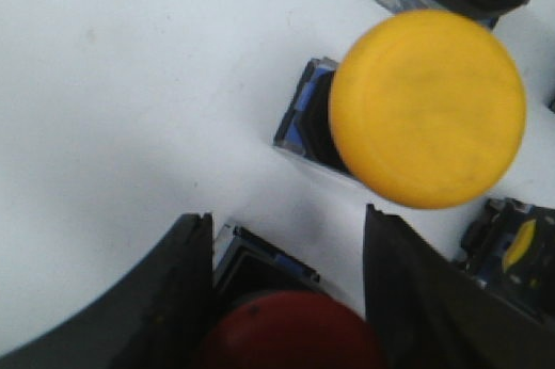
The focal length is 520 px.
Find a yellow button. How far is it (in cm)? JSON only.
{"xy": [428, 92], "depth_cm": 9.7}
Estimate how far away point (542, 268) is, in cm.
13.4
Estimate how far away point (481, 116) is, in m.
0.10
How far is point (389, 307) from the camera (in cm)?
10.8
